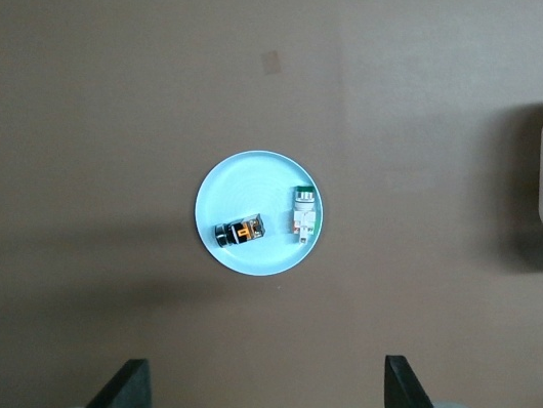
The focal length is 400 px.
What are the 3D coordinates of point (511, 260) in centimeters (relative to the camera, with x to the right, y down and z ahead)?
(37.1, 8.8, 58.5)

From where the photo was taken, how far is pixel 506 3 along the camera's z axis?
0.53 m

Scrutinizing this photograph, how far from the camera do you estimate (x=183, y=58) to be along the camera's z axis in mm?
564

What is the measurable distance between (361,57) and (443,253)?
314mm

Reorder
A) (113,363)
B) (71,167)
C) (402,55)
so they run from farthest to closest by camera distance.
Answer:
(113,363) → (71,167) → (402,55)

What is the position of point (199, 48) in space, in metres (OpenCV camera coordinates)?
(-0.099, -0.214, 0.561)

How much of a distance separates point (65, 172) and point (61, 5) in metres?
0.23

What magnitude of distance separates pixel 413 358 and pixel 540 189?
0.32 metres

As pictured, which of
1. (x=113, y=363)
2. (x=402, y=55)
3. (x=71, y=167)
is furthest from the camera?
(x=113, y=363)

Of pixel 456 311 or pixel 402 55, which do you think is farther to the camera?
pixel 456 311

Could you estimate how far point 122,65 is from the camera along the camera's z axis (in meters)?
0.57

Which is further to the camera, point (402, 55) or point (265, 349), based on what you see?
point (265, 349)

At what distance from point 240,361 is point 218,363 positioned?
35 millimetres

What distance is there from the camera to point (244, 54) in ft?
1.83

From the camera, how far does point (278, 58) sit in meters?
0.56

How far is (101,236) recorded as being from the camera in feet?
2.01

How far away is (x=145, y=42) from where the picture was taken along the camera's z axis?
0.56 meters

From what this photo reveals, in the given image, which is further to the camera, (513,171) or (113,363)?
(113,363)

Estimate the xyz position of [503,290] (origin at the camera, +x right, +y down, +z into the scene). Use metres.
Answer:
(0.363, 0.136, 0.594)

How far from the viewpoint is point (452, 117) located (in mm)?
556

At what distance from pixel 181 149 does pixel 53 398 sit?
467mm

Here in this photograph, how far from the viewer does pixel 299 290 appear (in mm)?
611

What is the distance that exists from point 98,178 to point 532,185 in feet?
2.10
